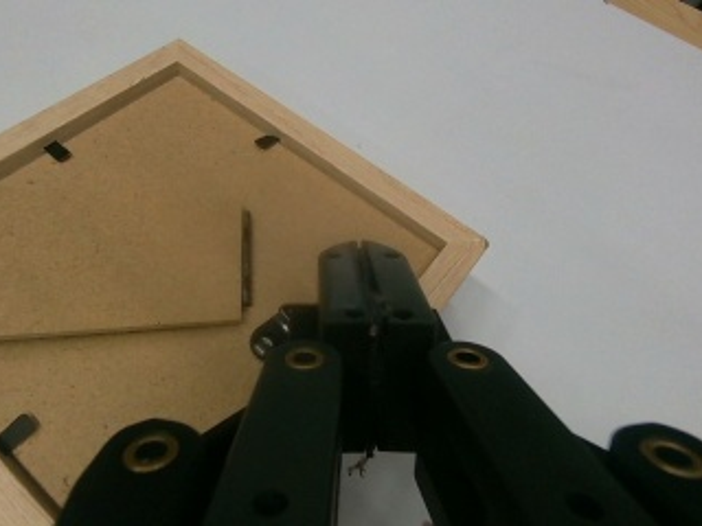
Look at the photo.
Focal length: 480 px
the spot at pixel (115, 294) depth from viewpoint (cm): 9
nearest pick (the spot at pixel (406, 498), the spot at pixel (527, 340)): spot at pixel (406, 498)
the spot at pixel (488, 123) camera depth (cm): 20
distance from the spot at pixel (112, 250) to the spot at pixel (597, 246) (cm): 16
more distant of the spot at pixel (597, 246) / the spot at pixel (266, 29): spot at pixel (266, 29)
the spot at pixel (266, 29) / the spot at pixel (115, 294) distance (cm): 17
